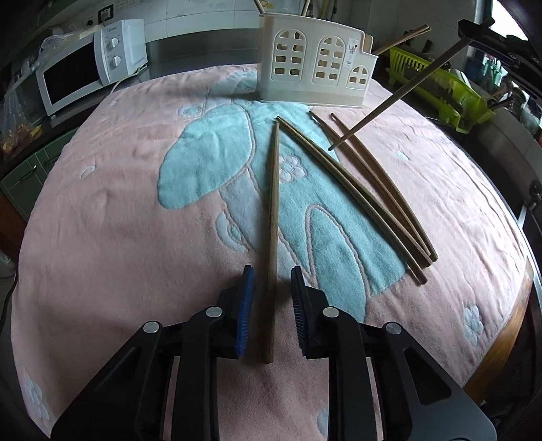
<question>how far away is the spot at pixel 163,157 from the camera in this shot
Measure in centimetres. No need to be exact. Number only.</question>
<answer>19</answer>
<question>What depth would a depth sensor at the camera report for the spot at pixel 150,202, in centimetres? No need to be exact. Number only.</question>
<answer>15</answer>
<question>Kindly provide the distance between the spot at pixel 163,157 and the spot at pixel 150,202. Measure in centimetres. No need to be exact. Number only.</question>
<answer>6</answer>
